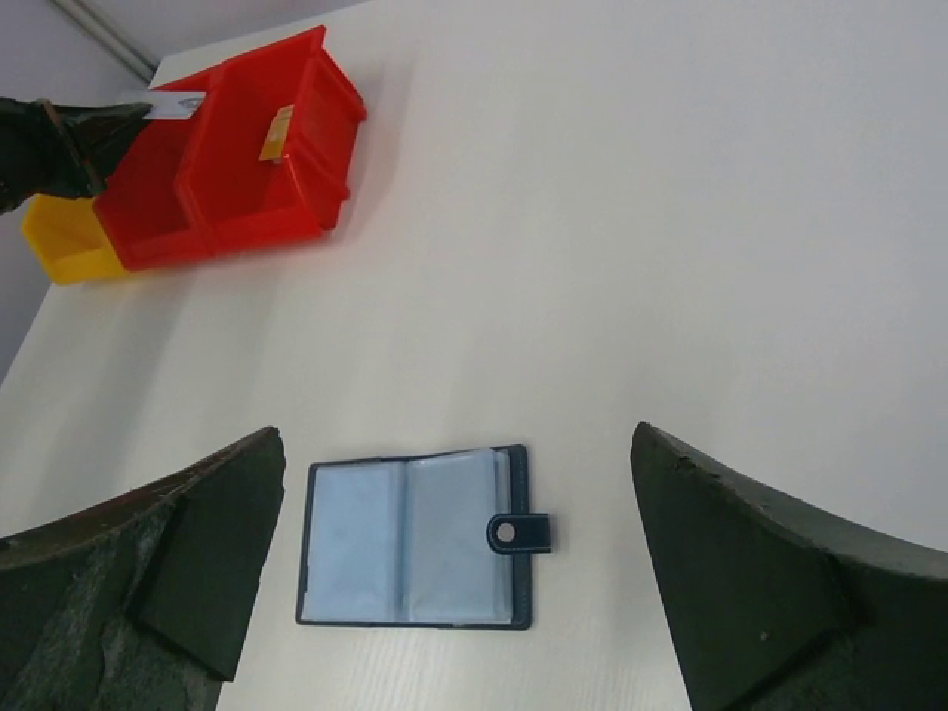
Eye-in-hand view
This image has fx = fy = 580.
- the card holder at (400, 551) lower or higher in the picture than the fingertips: lower
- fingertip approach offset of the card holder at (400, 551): 5.8 cm
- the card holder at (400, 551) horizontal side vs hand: left
